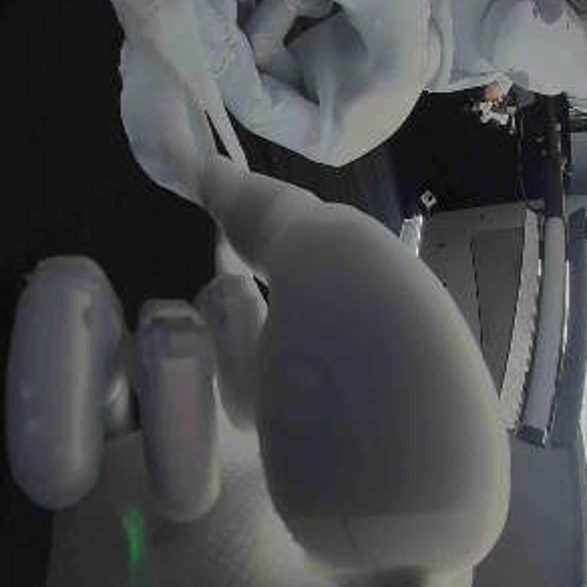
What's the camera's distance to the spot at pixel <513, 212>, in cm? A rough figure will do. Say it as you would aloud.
One hundred ninety-one centimetres
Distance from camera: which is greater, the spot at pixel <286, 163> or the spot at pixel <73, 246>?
The spot at pixel <286, 163>
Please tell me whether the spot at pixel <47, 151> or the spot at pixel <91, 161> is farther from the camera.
The spot at pixel <91, 161>
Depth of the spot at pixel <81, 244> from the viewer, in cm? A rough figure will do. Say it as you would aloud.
Forty-one centimetres
